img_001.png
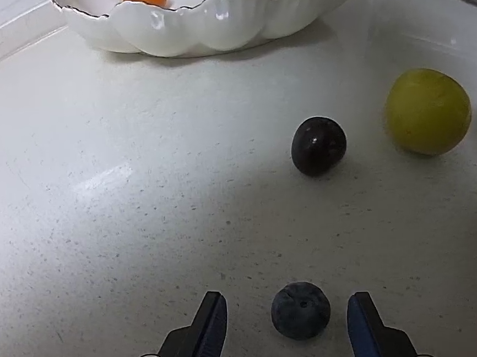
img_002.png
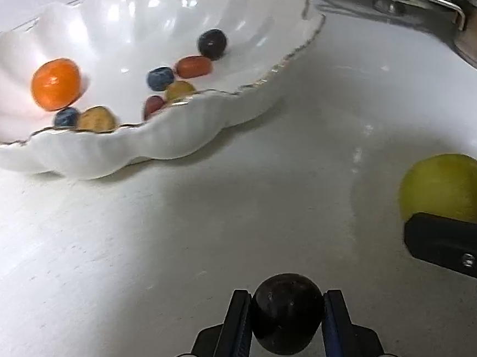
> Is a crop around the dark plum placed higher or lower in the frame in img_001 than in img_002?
higher
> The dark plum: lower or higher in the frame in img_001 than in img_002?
higher
